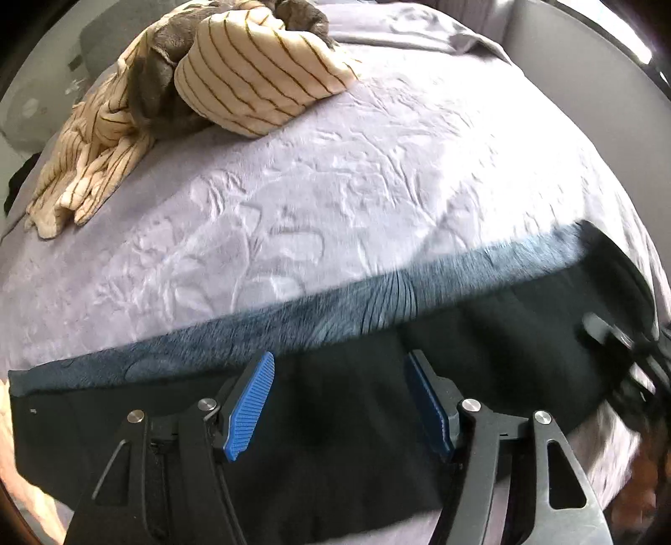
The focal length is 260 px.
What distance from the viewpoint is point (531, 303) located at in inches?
6.76

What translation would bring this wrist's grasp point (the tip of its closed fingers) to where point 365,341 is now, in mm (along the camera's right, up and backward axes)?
(19, -2, -42)

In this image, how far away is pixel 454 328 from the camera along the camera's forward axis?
0.170 m

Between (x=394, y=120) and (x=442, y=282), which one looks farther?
(x=394, y=120)

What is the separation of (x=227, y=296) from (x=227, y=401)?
123 mm

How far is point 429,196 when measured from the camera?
0.204m

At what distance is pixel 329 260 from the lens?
19.0 cm

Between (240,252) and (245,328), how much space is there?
0.062 metres

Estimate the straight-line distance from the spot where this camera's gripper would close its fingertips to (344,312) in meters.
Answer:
0.051

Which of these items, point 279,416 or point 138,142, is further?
point 138,142

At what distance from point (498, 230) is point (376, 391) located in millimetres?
169

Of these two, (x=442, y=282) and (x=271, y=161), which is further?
(x=271, y=161)

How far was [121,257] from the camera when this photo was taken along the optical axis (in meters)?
0.209

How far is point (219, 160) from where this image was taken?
0.241 meters

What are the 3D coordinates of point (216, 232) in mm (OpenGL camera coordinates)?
(-107, 47, -208)

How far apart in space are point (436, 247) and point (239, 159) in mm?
214

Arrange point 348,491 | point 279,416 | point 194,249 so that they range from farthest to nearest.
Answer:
point 194,249, point 279,416, point 348,491

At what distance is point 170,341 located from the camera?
0.176m

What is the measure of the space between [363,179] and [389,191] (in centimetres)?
2.6

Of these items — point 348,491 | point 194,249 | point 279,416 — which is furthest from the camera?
point 194,249

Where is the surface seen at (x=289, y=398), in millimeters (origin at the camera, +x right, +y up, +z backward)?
(-32, -75, -161)

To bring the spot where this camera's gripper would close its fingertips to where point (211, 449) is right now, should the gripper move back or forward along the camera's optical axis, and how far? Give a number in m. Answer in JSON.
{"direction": "back", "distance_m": 0.077}

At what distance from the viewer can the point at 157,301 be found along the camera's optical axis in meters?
0.191

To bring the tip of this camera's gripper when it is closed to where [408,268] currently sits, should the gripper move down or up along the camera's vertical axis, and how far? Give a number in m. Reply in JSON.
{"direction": "up", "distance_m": 0.049}

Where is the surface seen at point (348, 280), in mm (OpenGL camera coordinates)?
(8, 4, -187)

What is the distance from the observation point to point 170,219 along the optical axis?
0.219 meters

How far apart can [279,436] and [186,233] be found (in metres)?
0.192
